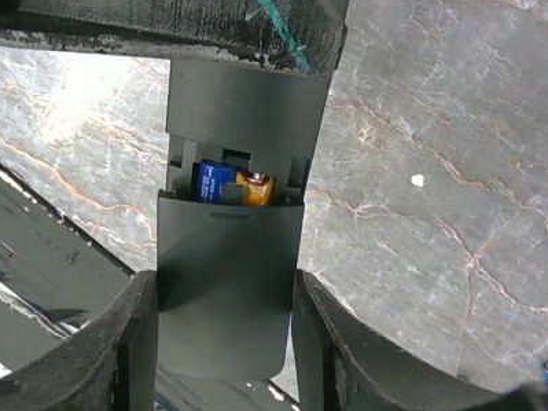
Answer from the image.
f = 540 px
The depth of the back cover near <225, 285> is 13.9 centimetres.
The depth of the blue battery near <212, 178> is 13.6 centimetres.
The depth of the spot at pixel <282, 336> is 15.2 centimetres.
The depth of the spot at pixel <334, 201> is 29.6 centimetres.
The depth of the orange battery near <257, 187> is 13.6 centimetres.
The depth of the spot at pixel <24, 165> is 30.1 centimetres.
